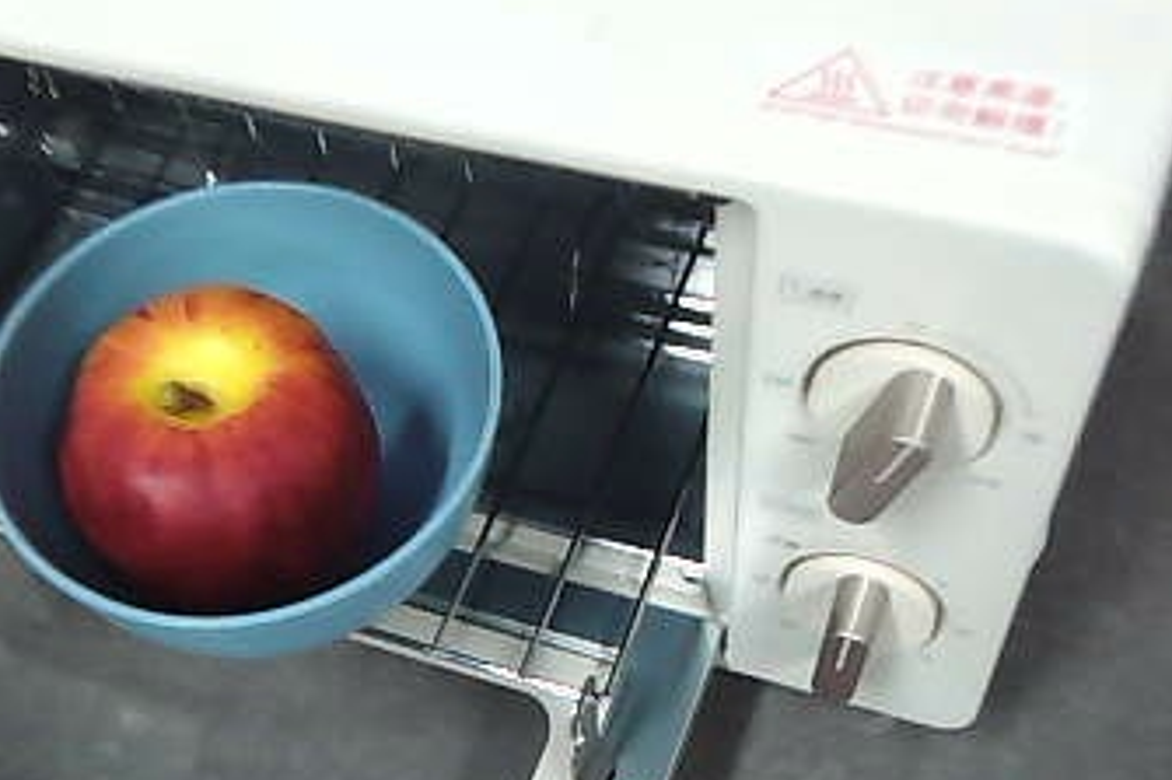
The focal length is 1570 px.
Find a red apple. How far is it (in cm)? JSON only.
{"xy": [215, 445], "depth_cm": 33.4}
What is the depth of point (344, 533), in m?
0.354
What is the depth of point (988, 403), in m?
0.294
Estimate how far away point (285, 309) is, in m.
0.356
